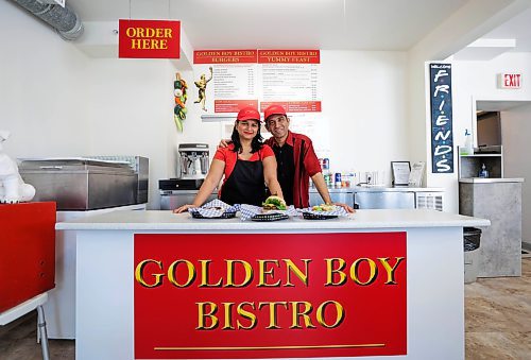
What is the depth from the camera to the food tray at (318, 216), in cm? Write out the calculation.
Opposite edges: (302, 214), (337, 217)
Actual size across the view ~ 18.8 cm
Size in the image = sqrt((337 - 302)**2 + (217 - 214)**2) = 35 px
Focal length ~ 360 px
Distance = focal length * actual size / size in the image = 360 * 18.8 / 35 = 193.4 cm
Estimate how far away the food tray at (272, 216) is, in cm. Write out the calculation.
Opposite edges: (251, 218), (288, 216)
Actual size across the view ~ 19.1 cm
Size in the image = sqrt((288 - 251)**2 + (218 - 216)**2) = 37 px
Distance = focal length * actual size / size in the image = 360 * 19.1 / 37 = 185.8 cm
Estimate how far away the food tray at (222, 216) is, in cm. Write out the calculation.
Opposite edges: (191, 215), (235, 215)
Actual size across the view ~ 24.4 cm
Size in the image = 235 - 191 = 44 px
Distance = focal length * actual size / size in the image = 360 * 24.4 / 44 = 199.6 cm
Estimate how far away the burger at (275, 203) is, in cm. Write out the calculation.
Opposite edges: (262, 204), (286, 204)
Actual size across the view ~ 13.3 cm
Size in the image = 286 - 262 = 24 px
Distance = focal length * actual size / size in the image = 360 * 13.3 / 24 = 199.5 cm
